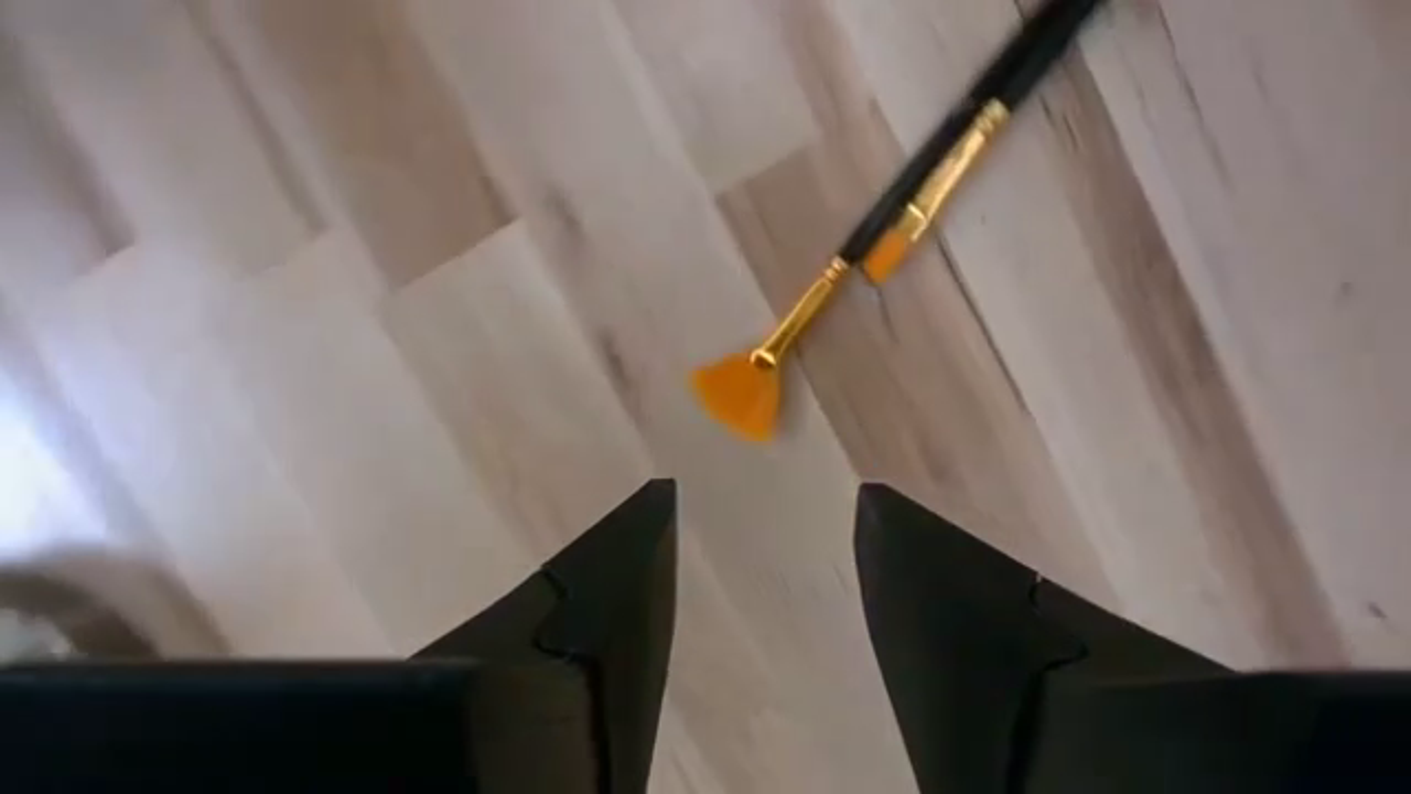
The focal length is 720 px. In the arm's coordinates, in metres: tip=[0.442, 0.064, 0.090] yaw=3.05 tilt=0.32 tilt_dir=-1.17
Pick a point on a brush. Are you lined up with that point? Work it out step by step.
Brush: at (737, 384)
Where the gripper would land: (796, 461)
Gap right in the image ≈ -0.014 m
Gap up in the image ≈ 0.020 m
Image right, in the arm's axes = (cos(yaw), sin(yaw)) = (cos(3.05), sin(3.05)) = (-0.996, 0.091)
Image up, in the arm's axes = (-sin(yaw), cos(yaw)) = (-0.091, -0.996)
Move = gap right * image right + gap up * image up = -0.014 * (-0.996, 0.091) + 0.020 * (-0.091, -0.996) = (0.012, -0.021) m
New position = tip + move = (0.442, 0.064) + (0.012, -0.021) = (0.454, 0.043) m
Length of the move = sqrt(0.012^2 + (-0.021)^2) = 0.024 m
Lined up (within 0.02 m)? 0.024 >= 0.02, so no
